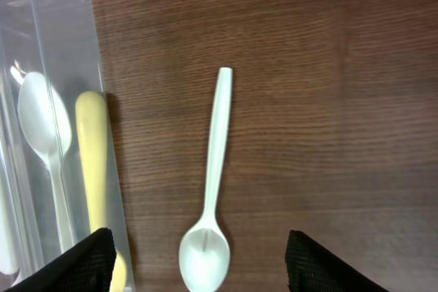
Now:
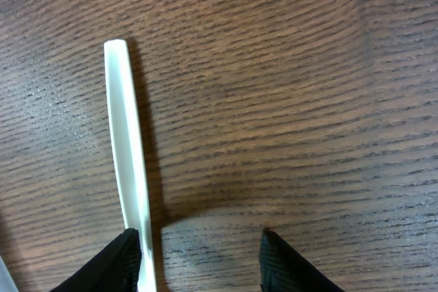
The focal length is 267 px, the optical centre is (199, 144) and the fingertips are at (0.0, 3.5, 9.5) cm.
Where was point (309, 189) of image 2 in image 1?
[308, 158]
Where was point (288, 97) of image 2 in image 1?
[304, 110]
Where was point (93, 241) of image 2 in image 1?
[180, 175]
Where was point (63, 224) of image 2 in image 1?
[163, 162]
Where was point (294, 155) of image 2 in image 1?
[303, 139]
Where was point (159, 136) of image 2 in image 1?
[236, 119]
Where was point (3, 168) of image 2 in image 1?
[135, 124]
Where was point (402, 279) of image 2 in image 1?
[349, 213]
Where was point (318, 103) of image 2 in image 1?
[318, 115]
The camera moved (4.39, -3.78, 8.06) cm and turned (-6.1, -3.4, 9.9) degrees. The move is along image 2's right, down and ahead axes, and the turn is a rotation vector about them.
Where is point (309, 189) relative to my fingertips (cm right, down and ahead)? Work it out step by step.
Match in image 1: (308, 158)
Lens distortion: small
With the camera's turn undone = (308, 158) rotated by (6.1, 3.4, -9.9) degrees = (326, 109)
Parallax in y = 109 - 189 = -80 px
Pixels from centre = 109 - 144 = -35 px
Depth = (focal length * move down - pixels from centre * move ahead) / parallax = (267 * (-3.78) - (-35) * 8.06) / (-80) = (-1009.26 - (-282.1)) / (-80) = -727.16 / (-80) = 9.1 cm
Right of the camera = (x - centre x) * depth / focal length = (309 - 199) * 9.1 / 267 = 3.7 cm
Down from the camera = (y - centre y) * depth / focal length = (189 - 144) * 9.1 / 267 = 1.5 cm
From the fingertips = (right, down, depth) - fingertips = (3.7, 1.5, 9.1) - (0.0, 3.5, 9.5) = (3.7, -2.0, -0.4) cm
Would closing now pinch that exact spot? no
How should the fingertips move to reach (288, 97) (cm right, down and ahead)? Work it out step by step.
Match in image 1: (304, 110)
Lens distortion: small
With the camera's turn undone = (304, 110) rotated by (6.1, 3.4, -9.9) degrees = (315, 59)
Parallax in y = 59 - 97 = -38 px
Pixels from centre = 59 - 144 = -85 px
Depth = (focal length * move down - pixels from centre * move ahead) / parallax = (267 * (-3.78) - (-85) * 8.06) / (-38) = (-1009.26 - (-685.1)) / (-38) = -324.16 / (-38) = 8.5 cm
Right of the camera = (x - centre x) * depth / focal length = (288 - 199) * 8.5 / 267 = 2.8 cm
Down from the camera = (y - centre y) * depth / focal length = (97 - 144) * 8.5 / 267 = -1.5 cm
From the fingertips = (right, down, depth) - fingertips = (2.8, -1.5, 8.5) - (0.0, 3.5, 9.5) = (2.8, -5.0, -1.0) cm
Would closing now pinch that exact spot? no
